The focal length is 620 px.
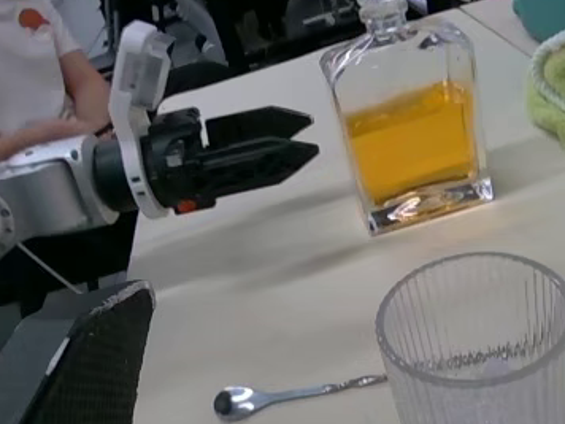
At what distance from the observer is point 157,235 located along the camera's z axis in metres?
0.510

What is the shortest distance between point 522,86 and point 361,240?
0.773 ft

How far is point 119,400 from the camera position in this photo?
0.084 m

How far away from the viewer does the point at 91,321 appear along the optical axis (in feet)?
0.250

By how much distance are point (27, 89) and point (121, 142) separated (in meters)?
0.852

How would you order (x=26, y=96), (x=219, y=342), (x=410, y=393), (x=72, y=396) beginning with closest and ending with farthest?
(x=72, y=396), (x=410, y=393), (x=219, y=342), (x=26, y=96)

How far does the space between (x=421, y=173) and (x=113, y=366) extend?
0.350m

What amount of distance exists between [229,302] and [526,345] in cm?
21.9

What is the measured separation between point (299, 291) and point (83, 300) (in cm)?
32.4

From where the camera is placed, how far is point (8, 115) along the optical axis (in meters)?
1.124

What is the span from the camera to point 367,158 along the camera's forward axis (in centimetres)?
40.5

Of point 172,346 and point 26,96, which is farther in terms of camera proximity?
point 26,96

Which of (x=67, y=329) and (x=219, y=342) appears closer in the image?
(x=67, y=329)

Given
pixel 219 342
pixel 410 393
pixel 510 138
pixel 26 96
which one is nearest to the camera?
pixel 410 393

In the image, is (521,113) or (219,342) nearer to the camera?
(219,342)

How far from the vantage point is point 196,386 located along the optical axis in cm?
35.0

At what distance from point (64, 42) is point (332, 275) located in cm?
104.6

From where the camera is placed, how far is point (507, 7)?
729mm

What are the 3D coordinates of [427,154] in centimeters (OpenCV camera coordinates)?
(9.4, -3.6, 40.4)

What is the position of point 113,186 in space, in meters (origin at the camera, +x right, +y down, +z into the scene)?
(-0.109, -0.016, 0.408)

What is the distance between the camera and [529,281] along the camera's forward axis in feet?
0.744

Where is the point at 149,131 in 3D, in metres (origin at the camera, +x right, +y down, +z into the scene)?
(-0.084, -0.051, 0.404)

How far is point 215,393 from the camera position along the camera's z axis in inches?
13.48
